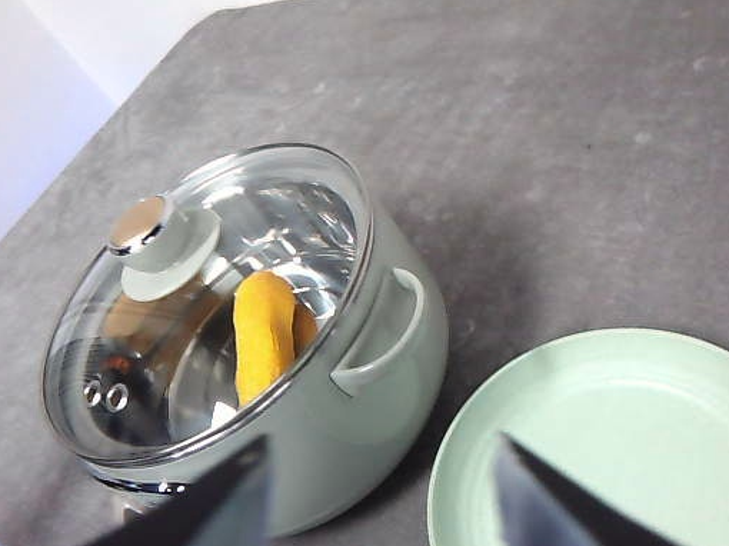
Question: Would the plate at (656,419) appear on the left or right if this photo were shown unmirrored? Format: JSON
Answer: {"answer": "right"}

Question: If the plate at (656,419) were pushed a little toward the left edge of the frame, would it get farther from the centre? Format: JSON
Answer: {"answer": "no"}

